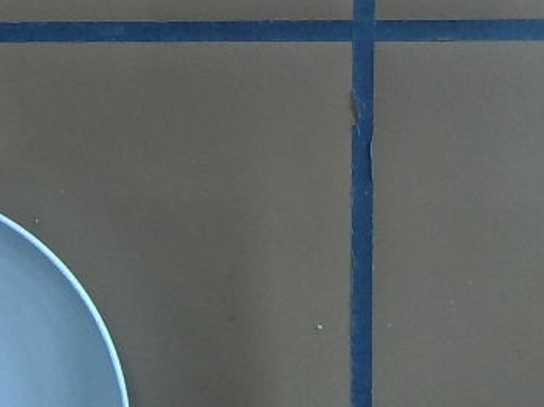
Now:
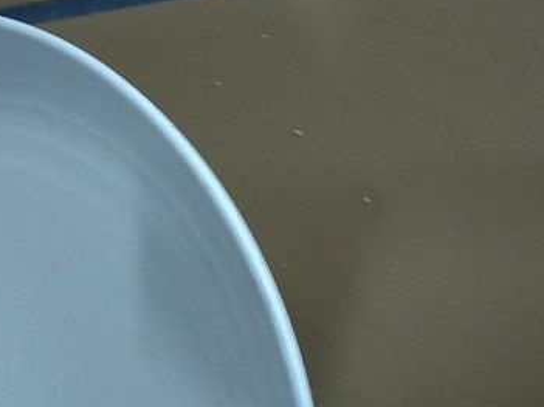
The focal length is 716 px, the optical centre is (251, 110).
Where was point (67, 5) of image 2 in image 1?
out of view
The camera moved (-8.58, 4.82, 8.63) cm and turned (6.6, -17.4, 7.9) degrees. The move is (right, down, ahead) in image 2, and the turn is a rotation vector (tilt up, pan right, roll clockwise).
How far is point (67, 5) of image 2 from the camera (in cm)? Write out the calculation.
Match in image 1: out of view, so can't triangulate
Estimated depth ≈ 35.7 cm
